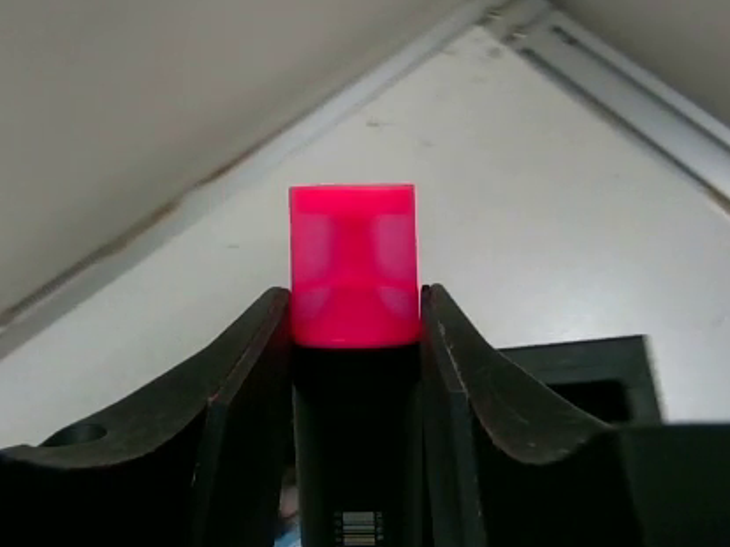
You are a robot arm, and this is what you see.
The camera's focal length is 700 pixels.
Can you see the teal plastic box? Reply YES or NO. NO
Point to the pink cap. 352,264
